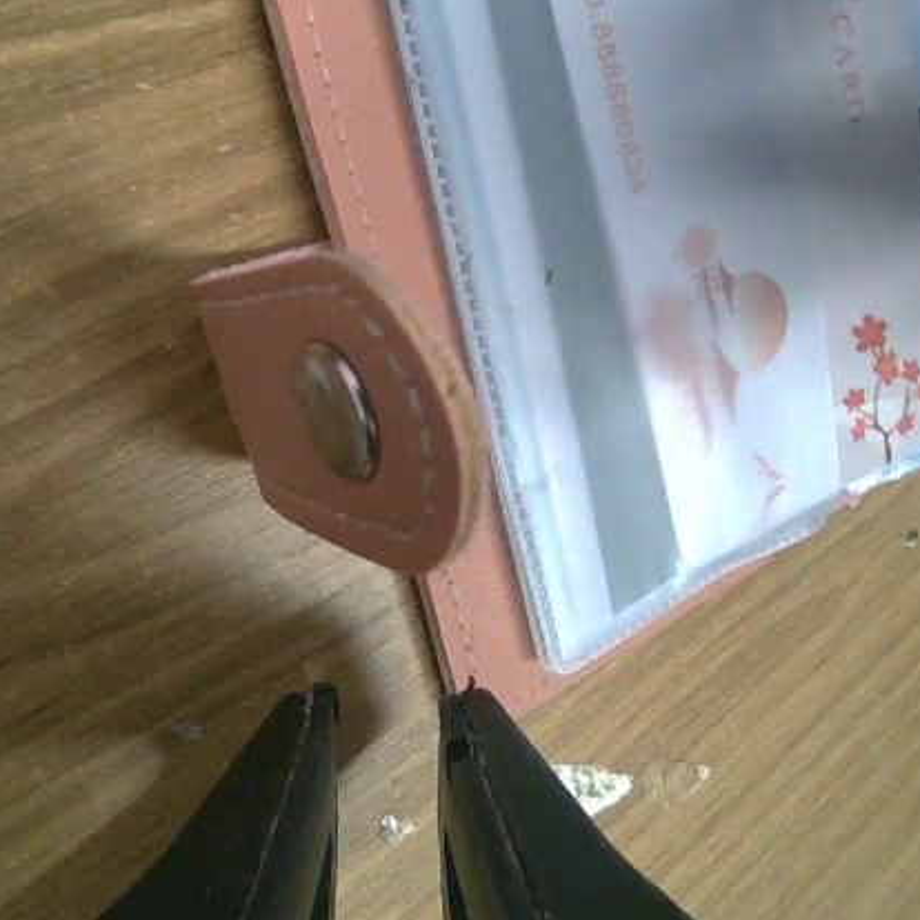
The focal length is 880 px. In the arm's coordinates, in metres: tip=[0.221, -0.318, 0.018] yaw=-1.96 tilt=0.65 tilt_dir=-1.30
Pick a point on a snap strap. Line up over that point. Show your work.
Snap strap: pixel (341, 414)
Going straight down, the gripper lands at: (354, 722)
Error right in the picture ≈ -0.016 m
Error up in the picture ≈ 0.038 m
Picture right, in the arm's axes = (cos(yaw), sin(yaw)) = (cos(-1.96), sin(-1.96)) = (-0.379, -0.925)
Picture up, in the arm's axes = (-sin(yaw), cos(yaw)) = (0.925, -0.379)
Move = error right · picture right + error up · picture up = -0.016 · (-0.379, -0.925) + 0.038 · (0.925, -0.379) = (0.041, 0.000) m
Goal = tip + move = (0.221, -0.318) + (0.041, 0.000) = (0.262, -0.318) m
Length of the move = √(0.041² + 0.000²) = 0.041 m
Lined up before moving (within 0.02 m)? 0.041 ≥ 0.02, so no
